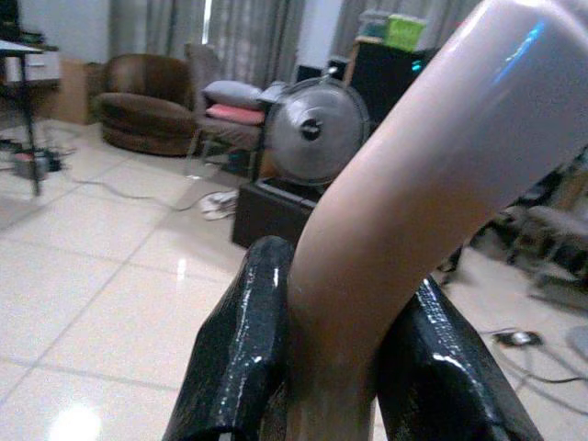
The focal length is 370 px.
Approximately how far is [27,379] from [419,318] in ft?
3.661

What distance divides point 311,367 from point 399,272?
0.025 m

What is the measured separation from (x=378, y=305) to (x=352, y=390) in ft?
0.068

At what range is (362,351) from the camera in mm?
65

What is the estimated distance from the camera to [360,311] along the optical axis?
6.1cm

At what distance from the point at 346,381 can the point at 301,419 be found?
0.014 metres

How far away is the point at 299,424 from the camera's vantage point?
0.075m

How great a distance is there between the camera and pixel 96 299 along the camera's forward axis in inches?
45.09

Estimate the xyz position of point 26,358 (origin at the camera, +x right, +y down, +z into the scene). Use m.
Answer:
(-0.669, 0.353, 0.930)

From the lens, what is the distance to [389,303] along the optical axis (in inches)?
2.37

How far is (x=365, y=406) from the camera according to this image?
7.4cm

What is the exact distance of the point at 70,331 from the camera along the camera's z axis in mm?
1024

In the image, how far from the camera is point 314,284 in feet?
0.203

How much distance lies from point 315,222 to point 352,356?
2.4cm

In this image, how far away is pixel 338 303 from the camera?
6.1cm

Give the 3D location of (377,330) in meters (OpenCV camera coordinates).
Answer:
(0.014, 0.019, 0.063)

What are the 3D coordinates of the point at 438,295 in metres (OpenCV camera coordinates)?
(0.027, 0.014, 0.069)
